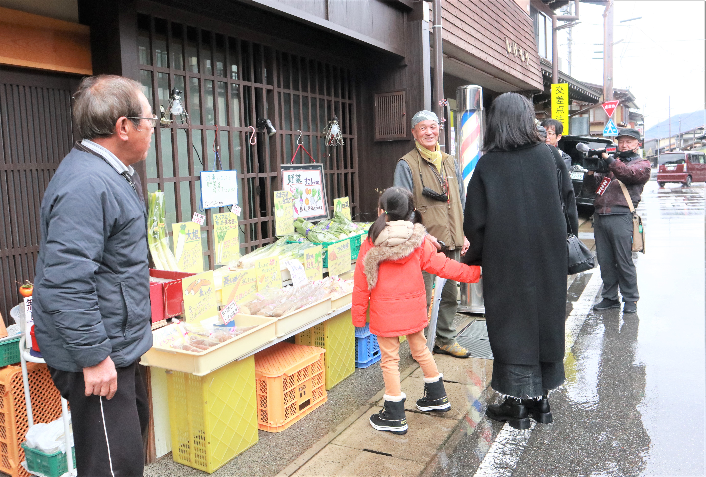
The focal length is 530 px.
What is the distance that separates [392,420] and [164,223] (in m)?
2.31

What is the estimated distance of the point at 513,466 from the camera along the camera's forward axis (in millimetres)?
3352

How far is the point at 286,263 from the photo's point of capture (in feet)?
15.4

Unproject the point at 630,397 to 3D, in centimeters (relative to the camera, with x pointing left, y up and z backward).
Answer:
(-226, -130, -431)

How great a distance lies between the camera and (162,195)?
4.16 metres

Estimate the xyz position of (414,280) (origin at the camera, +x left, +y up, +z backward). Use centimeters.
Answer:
(-43, -30, -373)

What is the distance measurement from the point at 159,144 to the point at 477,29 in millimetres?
6659

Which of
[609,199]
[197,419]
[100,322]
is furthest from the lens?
[609,199]

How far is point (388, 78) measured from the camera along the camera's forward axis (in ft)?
22.4

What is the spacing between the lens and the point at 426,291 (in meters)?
4.93

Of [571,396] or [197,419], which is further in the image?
[571,396]

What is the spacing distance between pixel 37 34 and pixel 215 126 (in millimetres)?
1588

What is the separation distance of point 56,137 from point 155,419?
7.20 ft

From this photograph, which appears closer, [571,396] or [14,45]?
[14,45]

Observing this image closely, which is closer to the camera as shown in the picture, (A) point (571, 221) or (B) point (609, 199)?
(A) point (571, 221)

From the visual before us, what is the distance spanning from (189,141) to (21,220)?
1506mm

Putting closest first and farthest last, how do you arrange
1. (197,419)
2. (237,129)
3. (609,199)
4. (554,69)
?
1. (197,419)
2. (237,129)
3. (609,199)
4. (554,69)

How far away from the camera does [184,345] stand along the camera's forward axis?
3398 mm

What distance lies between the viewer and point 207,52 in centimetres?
491

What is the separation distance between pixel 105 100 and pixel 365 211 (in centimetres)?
513

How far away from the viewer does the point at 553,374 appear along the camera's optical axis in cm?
368

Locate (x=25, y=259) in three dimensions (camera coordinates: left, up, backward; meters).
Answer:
(2.34, -0.15, -3.77)

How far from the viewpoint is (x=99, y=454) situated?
83.5 inches
